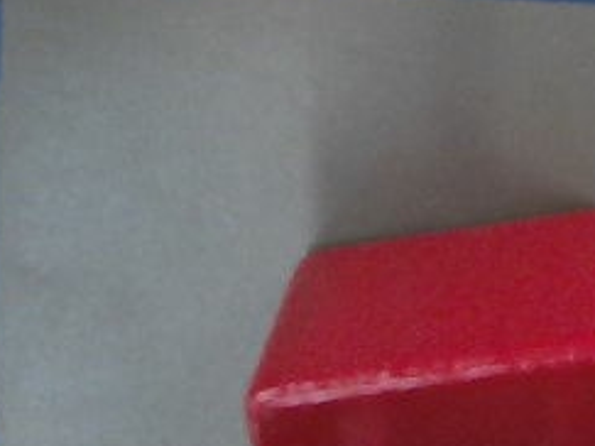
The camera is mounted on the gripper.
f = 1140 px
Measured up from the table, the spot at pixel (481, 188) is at 0 cm.
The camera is 17 cm above the table.
